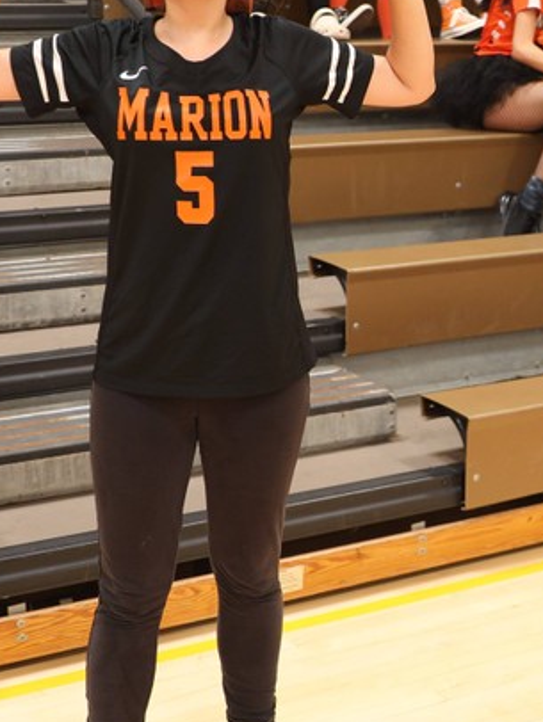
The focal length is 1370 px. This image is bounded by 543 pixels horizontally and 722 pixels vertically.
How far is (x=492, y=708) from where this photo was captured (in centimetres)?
224

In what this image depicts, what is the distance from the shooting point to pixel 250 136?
1545 millimetres

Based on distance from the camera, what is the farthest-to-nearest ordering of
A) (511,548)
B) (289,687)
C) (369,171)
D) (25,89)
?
(369,171) → (511,548) → (289,687) → (25,89)

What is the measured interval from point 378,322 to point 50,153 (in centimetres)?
89

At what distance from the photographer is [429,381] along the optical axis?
10.7 ft

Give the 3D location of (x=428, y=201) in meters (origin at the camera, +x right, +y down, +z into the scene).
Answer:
(0.41, -0.41, 3.55)

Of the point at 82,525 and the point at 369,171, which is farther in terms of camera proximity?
the point at 369,171

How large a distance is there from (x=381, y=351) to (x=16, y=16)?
1.41 metres

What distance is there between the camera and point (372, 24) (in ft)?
14.0

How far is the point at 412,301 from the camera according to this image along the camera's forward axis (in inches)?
123

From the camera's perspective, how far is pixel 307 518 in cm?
259

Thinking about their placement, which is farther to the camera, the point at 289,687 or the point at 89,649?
the point at 289,687

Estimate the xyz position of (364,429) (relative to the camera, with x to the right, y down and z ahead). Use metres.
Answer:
(0.20, 0.14, 2.92)

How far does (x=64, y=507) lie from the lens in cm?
252

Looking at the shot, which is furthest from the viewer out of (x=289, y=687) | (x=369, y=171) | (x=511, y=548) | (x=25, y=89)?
(x=369, y=171)

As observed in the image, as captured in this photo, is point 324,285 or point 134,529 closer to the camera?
point 134,529

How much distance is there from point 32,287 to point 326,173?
34.2 inches

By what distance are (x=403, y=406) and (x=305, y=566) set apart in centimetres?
69

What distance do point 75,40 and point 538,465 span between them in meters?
1.61

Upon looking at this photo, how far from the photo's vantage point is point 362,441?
2.92 m

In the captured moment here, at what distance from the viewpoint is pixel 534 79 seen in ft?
12.0

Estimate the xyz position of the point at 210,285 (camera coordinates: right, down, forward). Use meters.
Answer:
(-0.07, -0.09, 1.56)

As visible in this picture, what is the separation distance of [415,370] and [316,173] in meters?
0.55
